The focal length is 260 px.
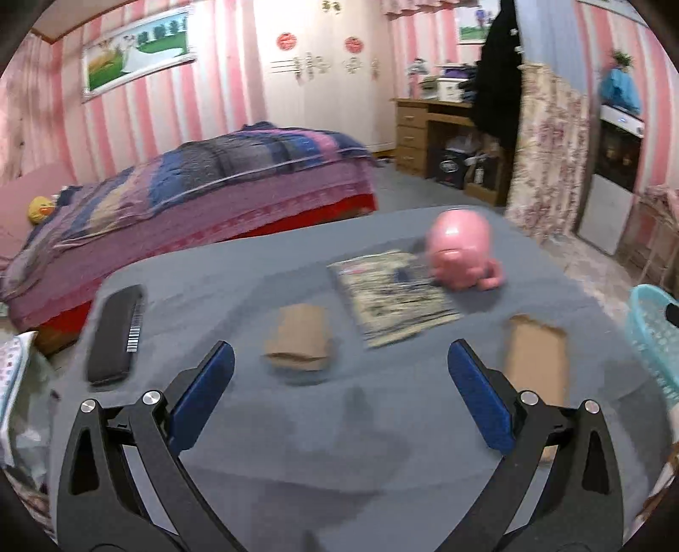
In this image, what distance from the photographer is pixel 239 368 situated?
212 millimetres

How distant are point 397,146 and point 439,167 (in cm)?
49.1

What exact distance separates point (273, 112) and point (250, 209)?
1595 millimetres

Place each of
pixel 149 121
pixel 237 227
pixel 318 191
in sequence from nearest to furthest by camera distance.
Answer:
pixel 237 227
pixel 318 191
pixel 149 121

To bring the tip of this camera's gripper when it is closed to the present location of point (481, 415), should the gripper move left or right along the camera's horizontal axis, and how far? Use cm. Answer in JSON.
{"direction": "right", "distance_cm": 4.8}

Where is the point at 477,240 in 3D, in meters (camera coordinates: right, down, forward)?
(0.148, -0.032, 0.253)

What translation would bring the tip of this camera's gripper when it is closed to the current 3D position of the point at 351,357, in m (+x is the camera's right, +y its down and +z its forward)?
(0.010, 0.041, 0.089)

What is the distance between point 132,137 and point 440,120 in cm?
296.8

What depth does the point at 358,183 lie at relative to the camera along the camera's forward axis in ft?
3.97

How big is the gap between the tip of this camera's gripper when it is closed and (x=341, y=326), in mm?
120

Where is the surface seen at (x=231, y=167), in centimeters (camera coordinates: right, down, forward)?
(-43.3, -41.1, 92.8)

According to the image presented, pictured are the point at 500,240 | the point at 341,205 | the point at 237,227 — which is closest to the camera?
the point at 500,240

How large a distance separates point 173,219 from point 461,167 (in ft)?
6.65

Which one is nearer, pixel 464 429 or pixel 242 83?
pixel 464 429

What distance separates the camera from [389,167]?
2.50 meters

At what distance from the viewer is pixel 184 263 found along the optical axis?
1.134 feet

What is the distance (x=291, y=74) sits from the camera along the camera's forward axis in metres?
1.91

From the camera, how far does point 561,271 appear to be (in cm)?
28.3

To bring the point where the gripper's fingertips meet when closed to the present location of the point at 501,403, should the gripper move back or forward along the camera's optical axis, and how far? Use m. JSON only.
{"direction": "back", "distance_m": 0.069}

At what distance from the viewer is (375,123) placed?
2614 mm

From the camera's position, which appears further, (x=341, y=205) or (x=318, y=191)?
(x=341, y=205)

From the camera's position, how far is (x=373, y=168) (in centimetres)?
120.5

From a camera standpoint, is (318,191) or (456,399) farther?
(318,191)

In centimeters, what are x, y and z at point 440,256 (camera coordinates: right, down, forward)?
(10.6, -1.4, 26.0)

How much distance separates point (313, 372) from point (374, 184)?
3.845 ft

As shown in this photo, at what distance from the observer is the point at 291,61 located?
6.035 feet

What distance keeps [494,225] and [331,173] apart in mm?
870
